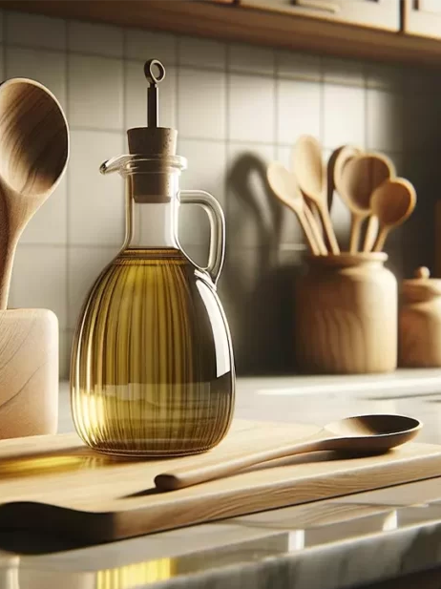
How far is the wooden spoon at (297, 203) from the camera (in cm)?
189.4
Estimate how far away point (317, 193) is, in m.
1.94
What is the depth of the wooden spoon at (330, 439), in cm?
74.5
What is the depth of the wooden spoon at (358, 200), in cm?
196.4
